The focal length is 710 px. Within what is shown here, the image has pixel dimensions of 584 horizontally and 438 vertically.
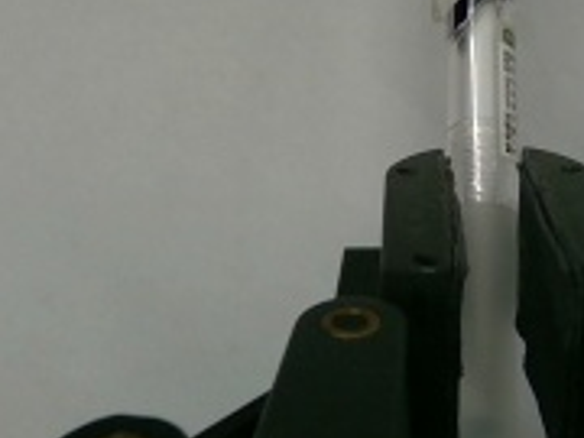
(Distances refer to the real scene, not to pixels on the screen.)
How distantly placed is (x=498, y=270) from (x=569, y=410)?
0.024 meters

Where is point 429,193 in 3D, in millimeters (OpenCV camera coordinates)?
(18, -3, 92)

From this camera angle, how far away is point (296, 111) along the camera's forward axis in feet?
0.523

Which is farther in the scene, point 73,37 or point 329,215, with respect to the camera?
point 73,37

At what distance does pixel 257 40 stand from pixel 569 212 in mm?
104

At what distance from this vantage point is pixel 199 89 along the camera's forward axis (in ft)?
0.553

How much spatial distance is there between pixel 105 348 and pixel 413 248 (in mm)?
94

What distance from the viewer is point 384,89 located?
0.155m

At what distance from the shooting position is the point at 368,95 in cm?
15.5

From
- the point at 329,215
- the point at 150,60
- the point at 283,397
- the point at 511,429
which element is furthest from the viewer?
the point at 150,60

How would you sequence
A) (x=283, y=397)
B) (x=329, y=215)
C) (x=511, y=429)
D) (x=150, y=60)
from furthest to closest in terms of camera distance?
(x=150, y=60)
(x=329, y=215)
(x=511, y=429)
(x=283, y=397)

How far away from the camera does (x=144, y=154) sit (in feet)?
0.550

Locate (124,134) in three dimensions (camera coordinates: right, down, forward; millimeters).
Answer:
(-37, -20, 170)

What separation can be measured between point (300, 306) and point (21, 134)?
0.270ft

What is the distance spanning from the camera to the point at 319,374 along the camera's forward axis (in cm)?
6.6

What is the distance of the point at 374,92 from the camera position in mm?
155

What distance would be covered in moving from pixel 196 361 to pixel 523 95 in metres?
0.087

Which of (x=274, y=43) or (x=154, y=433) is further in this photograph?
(x=274, y=43)

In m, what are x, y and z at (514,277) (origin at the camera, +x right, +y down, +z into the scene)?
(0.031, 0.008, 0.094)

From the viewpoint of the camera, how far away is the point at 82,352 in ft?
0.515

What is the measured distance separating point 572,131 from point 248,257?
0.073m

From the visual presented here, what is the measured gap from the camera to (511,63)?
10.1 cm
